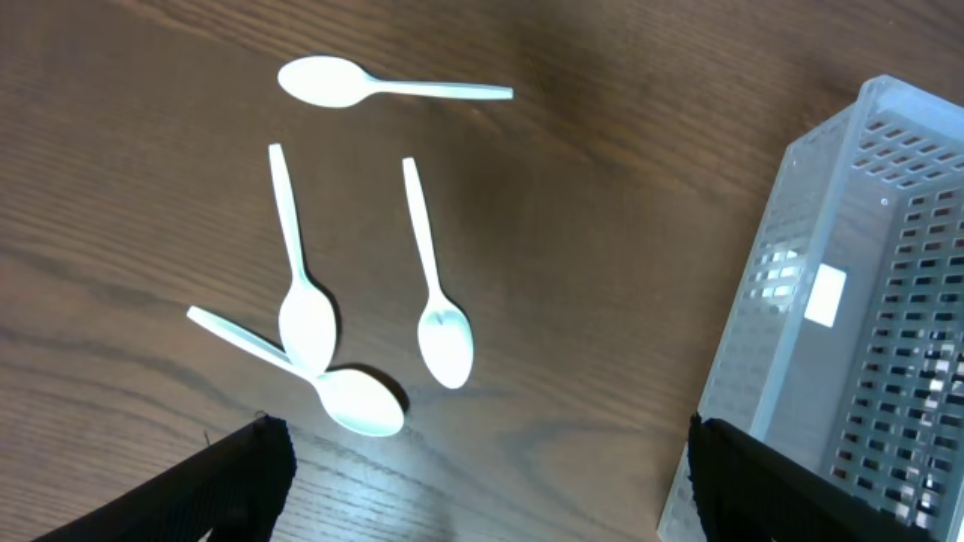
Input: Compared with the jaws, is the slim white plastic spoon near 446,347 on the left or the right?
Output: Left!
Input: Compared with the jaws, is the white spoon handle near 276,157 on the left or the right?
Output: Left!
Input: Is the gripper going to be short of the white spoon handle near 276,157 even after moving 0.1 m in the direction it points?
Output: yes
Input: How far ahead, along the approach direction, is the slim white plastic spoon near 446,347 from the gripper fingers? A rough figure will do.
Output: Roughly 0.22 m ahead of the tips.
